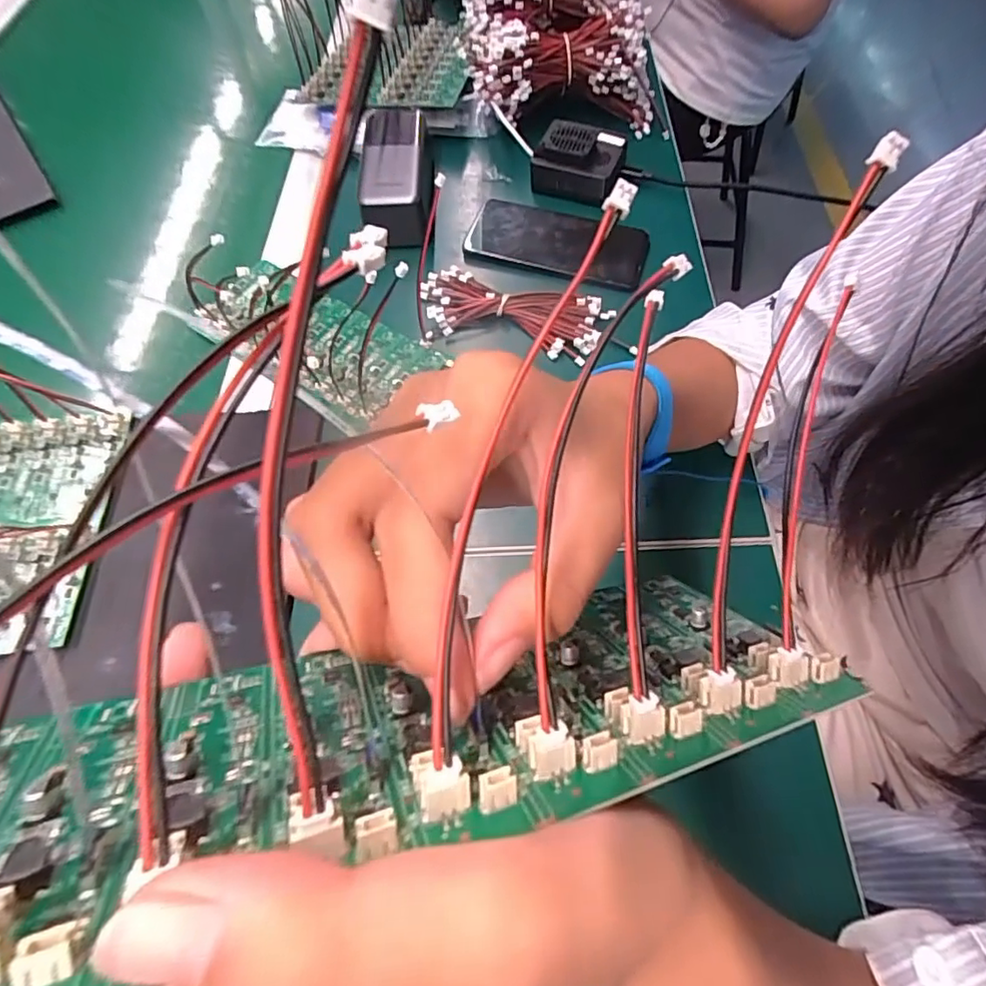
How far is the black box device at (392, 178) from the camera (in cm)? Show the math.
Opposite edges: (402, 108), (392, 249)
Actual span across the view ≈ 12.9 cm
Span in the image = sqrt((402 - 392)^2 + (249 - 108)^2) = 141 px
Focal length ≈ 580 px
Depth = focal length * actual span / span in the image = 580 * 12.9 / 141 = 53.1 cm
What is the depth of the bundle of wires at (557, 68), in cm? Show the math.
Opposite edges: (471, 74), (648, 74)
Actual span across the view ≈ 18.1 cm
Span in the image = 648 - 471 = 177 px
Depth = focal length * actual span / span in the image = 580 * 18.1 / 177 = 59.3 cm
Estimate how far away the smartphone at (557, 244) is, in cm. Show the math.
Opposite edges: (471, 226), (645, 264)
Actual span across the view ≈ 15.7 cm
Span in the image = sqrt((645 - 471)^2 + (264 - 226)^2) = 178 px
Depth = focal length * actual span / span in the image = 580 * 15.7 / 178 = 51.2 cm
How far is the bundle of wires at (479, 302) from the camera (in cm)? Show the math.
Opposite edges: (420, 297), (599, 333)
Actual span across the view ≈ 15.0 cm
Span in the image = sqrt((599 - 420)^2 + (333 - 297)^2) = 183 px
Depth = focal length * actual span / span in the image = 580 * 15.0 / 183 = 47.5 cm
